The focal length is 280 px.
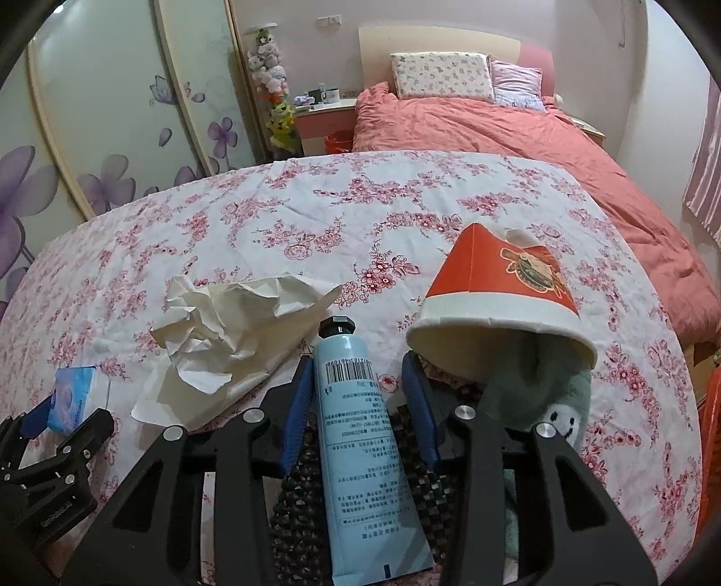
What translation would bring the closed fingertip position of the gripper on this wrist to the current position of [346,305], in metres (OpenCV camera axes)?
(-0.009, -0.030, 0.024)

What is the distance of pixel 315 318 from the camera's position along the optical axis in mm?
134

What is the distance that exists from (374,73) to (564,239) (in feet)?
6.293

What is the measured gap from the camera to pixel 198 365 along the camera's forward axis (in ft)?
0.326

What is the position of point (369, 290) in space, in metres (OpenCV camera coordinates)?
(0.005, -0.002, 0.159)

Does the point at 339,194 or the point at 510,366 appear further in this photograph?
the point at 339,194

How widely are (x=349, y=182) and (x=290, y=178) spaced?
6.5 centimetres

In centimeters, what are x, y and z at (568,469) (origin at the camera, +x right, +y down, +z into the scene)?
(5.4, 4.6, 4.6)

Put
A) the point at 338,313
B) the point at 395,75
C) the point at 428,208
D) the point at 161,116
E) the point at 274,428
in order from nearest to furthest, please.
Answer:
1. the point at 274,428
2. the point at 338,313
3. the point at 428,208
4. the point at 161,116
5. the point at 395,75

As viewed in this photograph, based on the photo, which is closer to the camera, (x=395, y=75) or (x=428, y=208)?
(x=428, y=208)

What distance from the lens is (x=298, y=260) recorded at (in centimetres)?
18.0

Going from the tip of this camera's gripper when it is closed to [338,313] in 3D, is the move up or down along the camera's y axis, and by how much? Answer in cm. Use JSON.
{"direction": "up", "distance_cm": 2.6}

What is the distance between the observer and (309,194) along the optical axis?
0.231 meters

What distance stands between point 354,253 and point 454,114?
4.655 feet

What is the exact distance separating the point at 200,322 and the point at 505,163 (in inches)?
12.51

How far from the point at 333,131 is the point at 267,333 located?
1.820m

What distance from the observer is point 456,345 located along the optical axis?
0.104m

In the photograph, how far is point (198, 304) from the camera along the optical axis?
0.336ft

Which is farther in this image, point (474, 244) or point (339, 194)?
point (339, 194)

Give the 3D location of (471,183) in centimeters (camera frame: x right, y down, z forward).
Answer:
(10.2, -10.1, 22.6)

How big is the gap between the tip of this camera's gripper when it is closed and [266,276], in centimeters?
8.9

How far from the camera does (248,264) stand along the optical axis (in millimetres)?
182

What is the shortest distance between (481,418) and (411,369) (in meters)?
0.038

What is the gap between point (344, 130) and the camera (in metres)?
1.569

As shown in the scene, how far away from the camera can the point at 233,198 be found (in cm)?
24.9

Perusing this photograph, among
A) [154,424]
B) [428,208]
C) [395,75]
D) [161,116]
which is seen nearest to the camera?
[154,424]

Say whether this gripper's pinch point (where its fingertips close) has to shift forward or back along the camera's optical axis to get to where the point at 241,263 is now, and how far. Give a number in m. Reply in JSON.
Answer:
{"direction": "forward", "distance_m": 0.054}
